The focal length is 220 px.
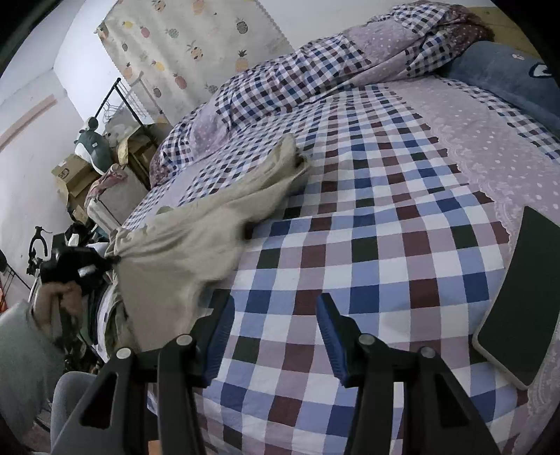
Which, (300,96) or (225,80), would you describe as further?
(225,80)

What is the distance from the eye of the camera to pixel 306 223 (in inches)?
9.77

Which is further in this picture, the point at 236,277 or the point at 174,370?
the point at 236,277

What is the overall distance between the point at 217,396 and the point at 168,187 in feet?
3.03

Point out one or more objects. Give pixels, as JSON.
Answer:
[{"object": "beige garment", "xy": [196, 237]}]

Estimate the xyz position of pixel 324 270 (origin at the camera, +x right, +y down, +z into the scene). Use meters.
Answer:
(0.044, 0.025, 0.193)

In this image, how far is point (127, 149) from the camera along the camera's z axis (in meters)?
1.20

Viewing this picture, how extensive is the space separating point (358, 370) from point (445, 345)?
0.326 ft

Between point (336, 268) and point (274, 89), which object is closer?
point (336, 268)

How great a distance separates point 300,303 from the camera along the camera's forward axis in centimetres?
18.3

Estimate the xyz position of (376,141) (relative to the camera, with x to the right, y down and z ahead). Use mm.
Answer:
(179, -181, 324)

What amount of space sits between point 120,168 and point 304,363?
1.69m

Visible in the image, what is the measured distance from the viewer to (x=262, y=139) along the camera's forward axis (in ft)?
2.00

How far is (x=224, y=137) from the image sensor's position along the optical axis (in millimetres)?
839

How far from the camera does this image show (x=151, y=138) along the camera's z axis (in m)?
1.36

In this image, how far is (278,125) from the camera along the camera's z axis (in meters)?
0.65

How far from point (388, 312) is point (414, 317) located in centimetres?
2.2

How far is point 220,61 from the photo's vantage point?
958mm
